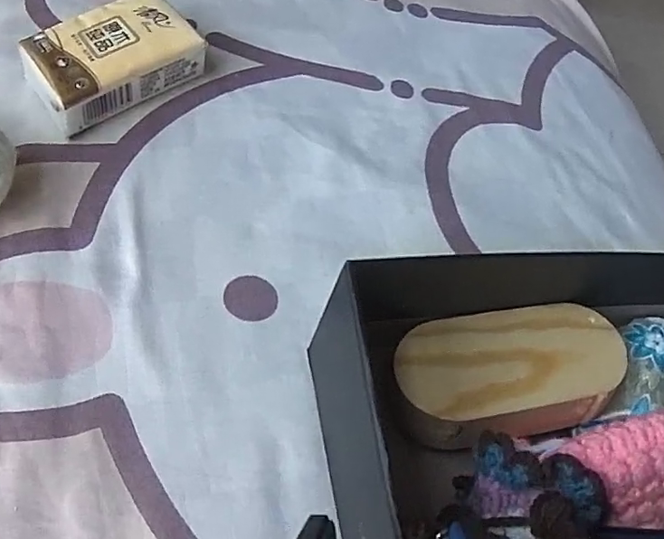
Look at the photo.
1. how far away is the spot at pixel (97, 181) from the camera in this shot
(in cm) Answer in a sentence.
The distance from the camera to the spot at pixel (97, 181) is 28.3 cm.
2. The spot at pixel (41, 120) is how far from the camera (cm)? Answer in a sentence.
The range from the camera to the spot at pixel (41, 120) is 29.4 cm.
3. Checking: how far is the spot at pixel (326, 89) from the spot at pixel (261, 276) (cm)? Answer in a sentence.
The straight-line distance between the spot at pixel (326, 89) and the spot at pixel (261, 276) is 11.5 cm.
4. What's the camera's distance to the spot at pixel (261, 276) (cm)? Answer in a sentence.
The distance between the lens and the spot at pixel (261, 276) is 27.5 cm.
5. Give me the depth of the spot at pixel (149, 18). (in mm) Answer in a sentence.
The spot at pixel (149, 18) has a depth from the camera of 304 mm.
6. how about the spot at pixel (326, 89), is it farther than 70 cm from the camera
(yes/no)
no
